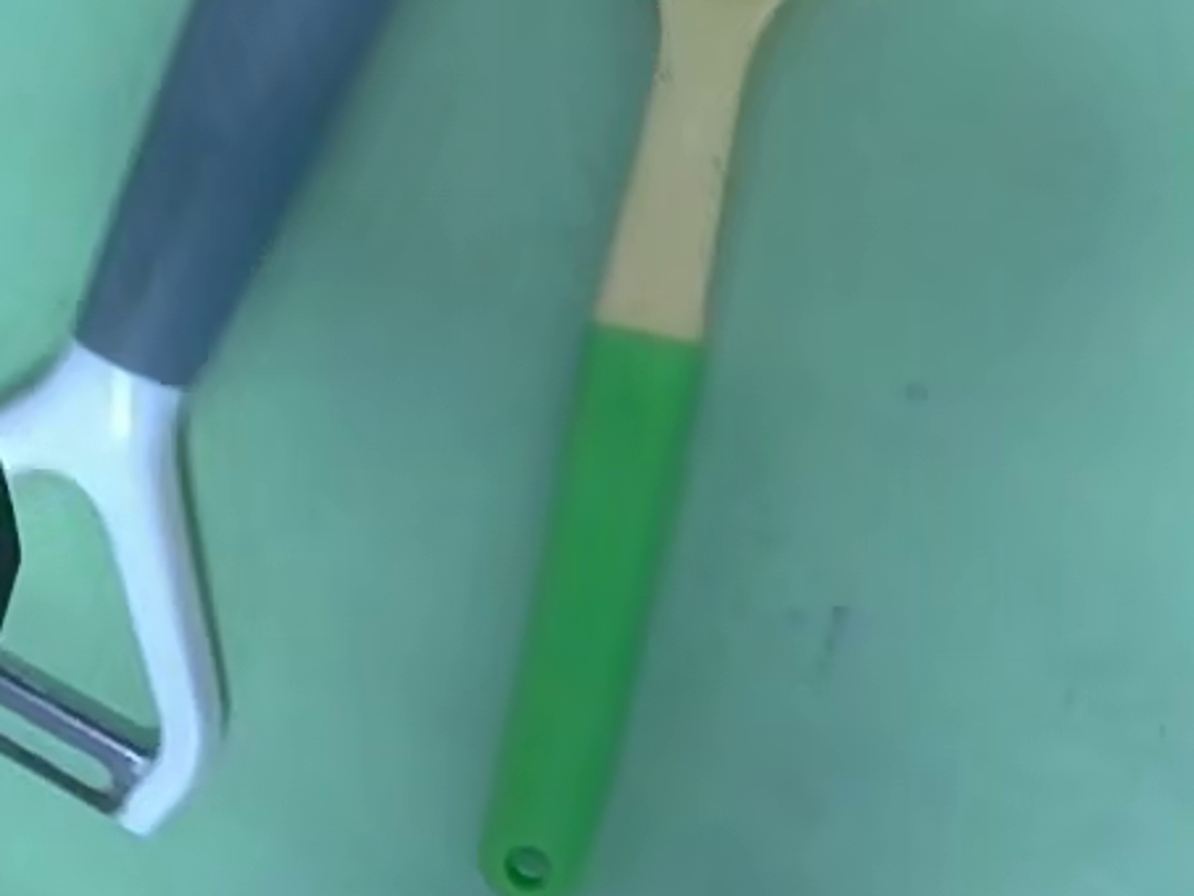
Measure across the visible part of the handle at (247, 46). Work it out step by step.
Real size ~ 2.2 cm
Endpoints: (187, 19), (346, 90)
Size in pixels = sqrt((346 - 187)**2 + (90 - 19)**2) = 174 px
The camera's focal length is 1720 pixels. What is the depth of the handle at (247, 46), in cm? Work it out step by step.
Depth = focal length * real size / size in pixels = 1720 * 2.2 / 174 = 21.7 cm
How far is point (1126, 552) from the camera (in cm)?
22.6
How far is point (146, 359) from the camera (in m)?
0.225
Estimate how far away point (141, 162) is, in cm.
22.1
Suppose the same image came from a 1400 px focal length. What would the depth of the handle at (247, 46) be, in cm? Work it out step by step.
Depth = focal length * real size / size in pixels = 1400 * 2.2 / 174 = 17.7 cm
